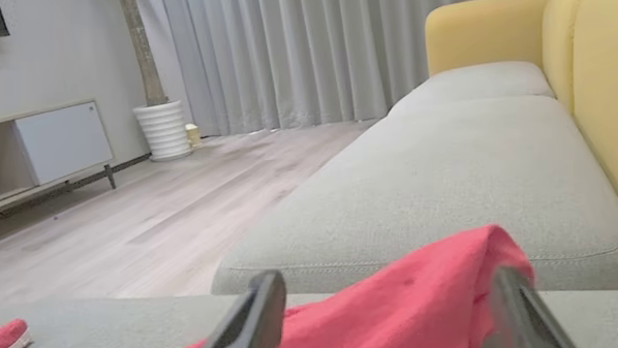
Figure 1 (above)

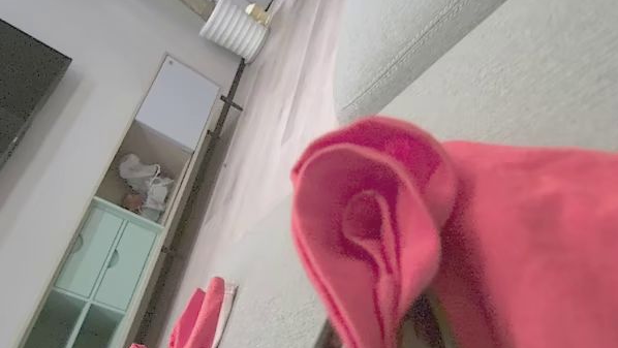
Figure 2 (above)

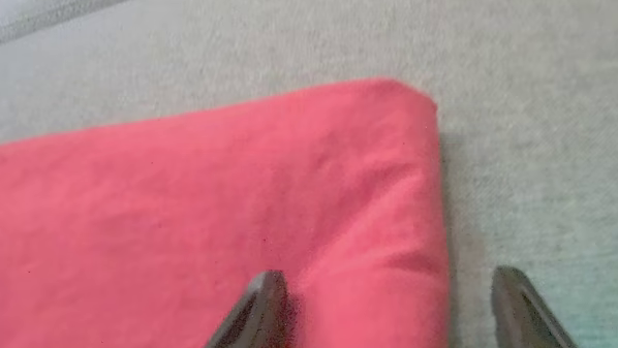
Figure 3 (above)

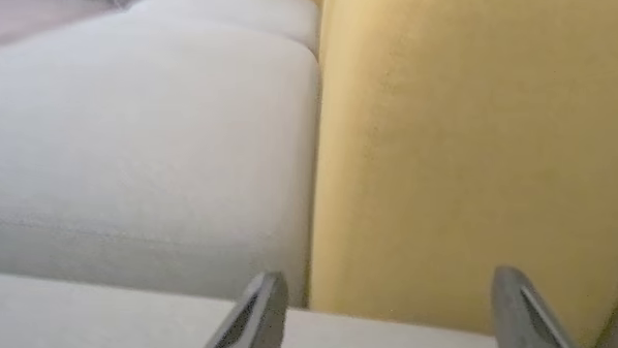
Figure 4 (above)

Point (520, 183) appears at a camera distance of 0.40 m.
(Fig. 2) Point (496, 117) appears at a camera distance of 0.25 m.
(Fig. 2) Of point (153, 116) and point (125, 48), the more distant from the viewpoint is point (125, 48).
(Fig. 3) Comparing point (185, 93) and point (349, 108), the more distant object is point (185, 93).
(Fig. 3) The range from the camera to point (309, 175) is 0.12 m.
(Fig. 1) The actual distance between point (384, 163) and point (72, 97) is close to 2.91 m.
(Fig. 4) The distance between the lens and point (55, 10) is 3.11 m.
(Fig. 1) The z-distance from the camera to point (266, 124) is 4.28 m.
